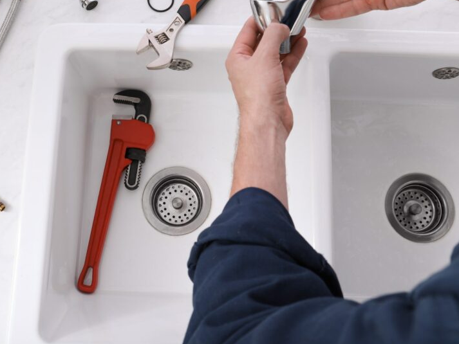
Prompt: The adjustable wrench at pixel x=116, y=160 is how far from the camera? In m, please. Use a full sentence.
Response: Seen from the camera, the adjustable wrench at pixel x=116, y=160 lies at a depth of 0.999 m.

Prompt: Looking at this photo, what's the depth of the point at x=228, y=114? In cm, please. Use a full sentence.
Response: The point at x=228, y=114 appears at a camera distance of 103.7 cm.

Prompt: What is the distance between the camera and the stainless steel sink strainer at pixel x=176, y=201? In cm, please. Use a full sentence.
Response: From the viewpoint of this photo, the stainless steel sink strainer at pixel x=176, y=201 is 99.8 cm away.

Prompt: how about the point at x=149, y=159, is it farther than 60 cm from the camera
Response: Yes.

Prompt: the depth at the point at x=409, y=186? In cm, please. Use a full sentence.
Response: In this image, the depth of the point at x=409, y=186 is roughly 103.3 cm.

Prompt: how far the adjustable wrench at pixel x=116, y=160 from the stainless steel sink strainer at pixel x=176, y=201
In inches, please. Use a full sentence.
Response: The adjustable wrench at pixel x=116, y=160 and the stainless steel sink strainer at pixel x=176, y=201 are 4.3 in apart.

